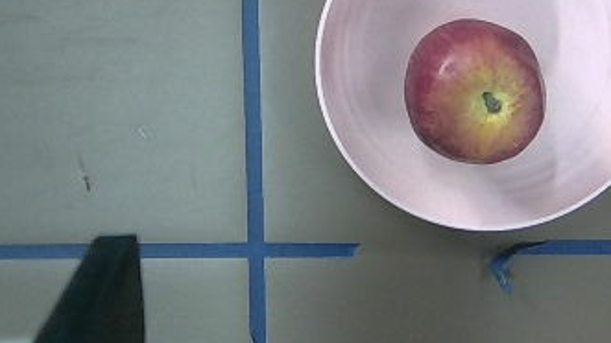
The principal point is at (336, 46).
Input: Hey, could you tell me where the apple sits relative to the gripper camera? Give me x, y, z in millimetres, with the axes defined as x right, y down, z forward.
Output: [69, 16, 428]
